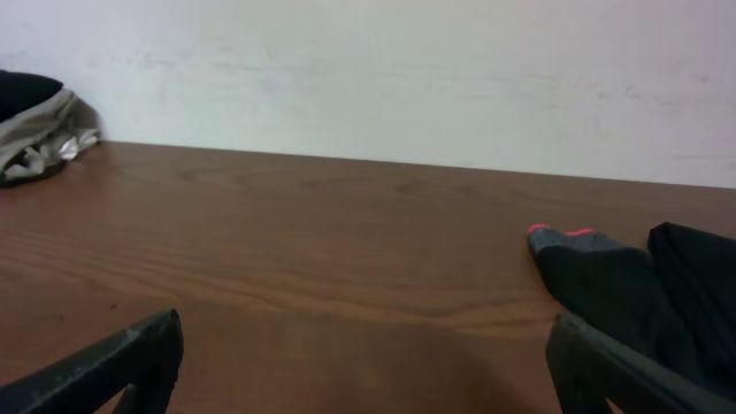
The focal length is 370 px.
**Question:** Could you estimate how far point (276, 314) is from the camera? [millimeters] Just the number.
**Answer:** 324

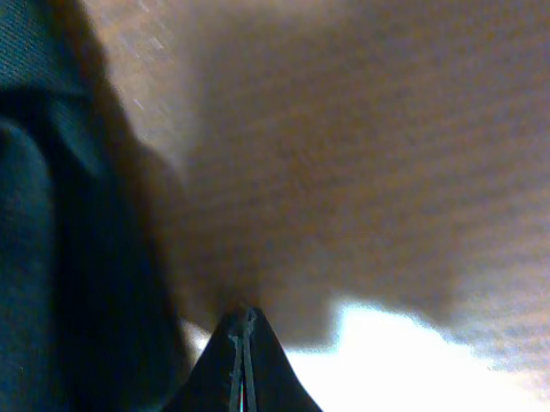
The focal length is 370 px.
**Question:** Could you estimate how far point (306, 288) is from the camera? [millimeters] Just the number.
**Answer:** 92

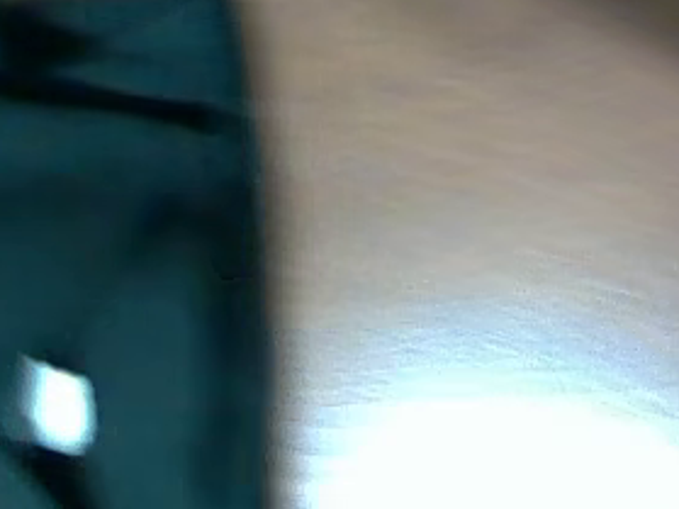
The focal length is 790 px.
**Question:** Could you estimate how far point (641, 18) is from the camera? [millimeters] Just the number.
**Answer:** 197

